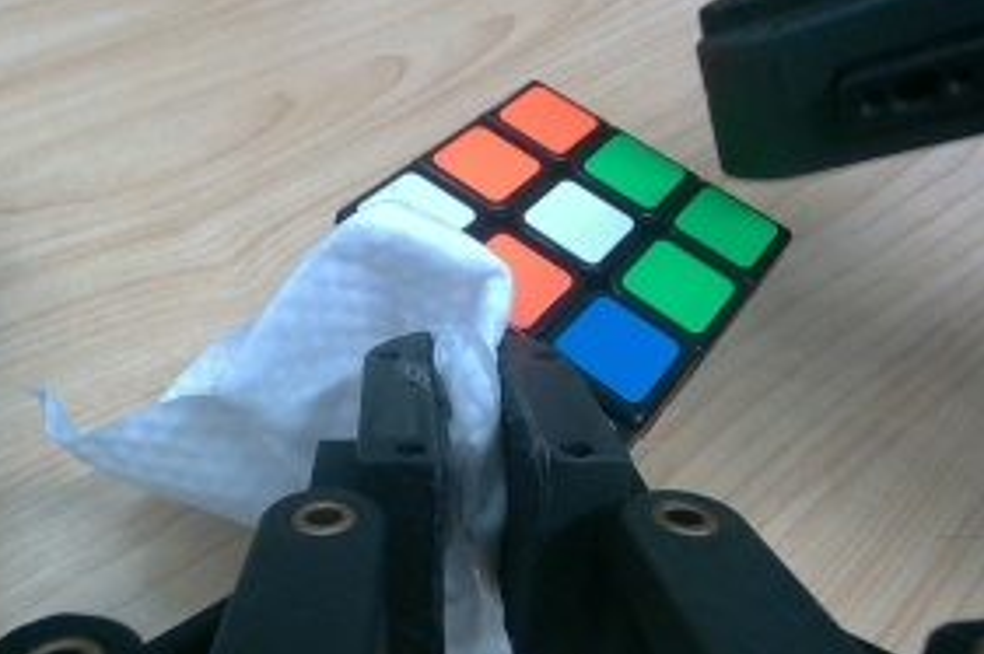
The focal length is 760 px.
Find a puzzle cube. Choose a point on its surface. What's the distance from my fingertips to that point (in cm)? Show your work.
Where the fingertips would meet: at (453, 425), depth ~ 11.4 cm
Puzzle cube: at (593, 246), depth ~ 12.8 cm
Forward = object depth - fingertip depth = 12.8 - 11.4 = 1.4 cm
Right of the fingertips ~ 2.5 cm
Down from the fingertips ~ -2.9 cm
Distance = sqrt(forward**2 + right**2 + down**2) = sqrt(1.4**2 + 2.5**2 + (-2.9)**2) = 4.1 cm
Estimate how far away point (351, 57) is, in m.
0.236
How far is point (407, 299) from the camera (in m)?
0.091
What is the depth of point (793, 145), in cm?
11.9
